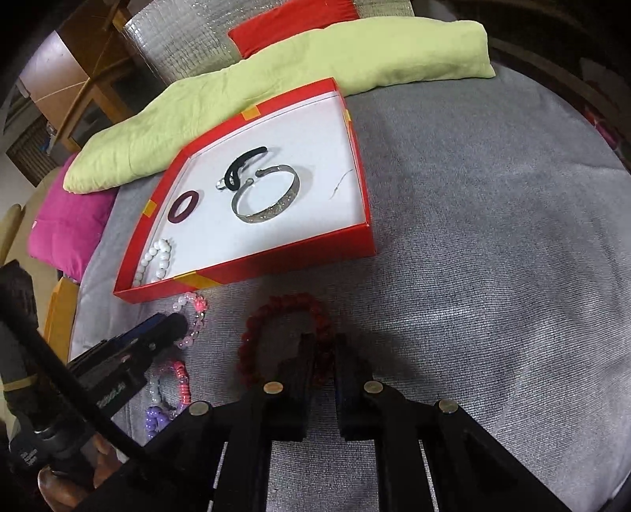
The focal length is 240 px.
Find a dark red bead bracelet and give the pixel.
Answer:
[284, 311]

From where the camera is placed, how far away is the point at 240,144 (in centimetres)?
27.0

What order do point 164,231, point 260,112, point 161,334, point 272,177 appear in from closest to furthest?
point 161,334 → point 272,177 → point 164,231 → point 260,112

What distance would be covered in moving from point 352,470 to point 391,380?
5.3cm

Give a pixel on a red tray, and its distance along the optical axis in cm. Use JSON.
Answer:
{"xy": [276, 264], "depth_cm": 14.7}

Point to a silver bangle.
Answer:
(268, 197)

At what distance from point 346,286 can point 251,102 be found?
320mm

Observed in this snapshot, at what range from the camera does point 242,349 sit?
136 millimetres

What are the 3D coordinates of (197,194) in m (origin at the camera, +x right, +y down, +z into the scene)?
(-0.140, -0.095, 0.241)

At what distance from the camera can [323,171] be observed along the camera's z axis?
0.616 feet

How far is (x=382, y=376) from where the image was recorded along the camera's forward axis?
11.0 centimetres

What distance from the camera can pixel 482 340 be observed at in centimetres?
9.9

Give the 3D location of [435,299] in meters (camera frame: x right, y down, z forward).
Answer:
(0.061, 0.012, 0.117)

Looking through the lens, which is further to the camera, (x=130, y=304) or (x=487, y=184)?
(x=130, y=304)

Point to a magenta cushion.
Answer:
(71, 225)

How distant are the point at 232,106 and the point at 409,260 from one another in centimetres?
34.0

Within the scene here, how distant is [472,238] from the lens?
0.12m

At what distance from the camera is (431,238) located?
0.13 m

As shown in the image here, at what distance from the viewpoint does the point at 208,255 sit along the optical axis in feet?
0.62

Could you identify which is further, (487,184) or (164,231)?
(164,231)

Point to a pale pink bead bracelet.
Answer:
(193, 315)

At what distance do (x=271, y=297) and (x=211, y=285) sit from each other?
0.183ft
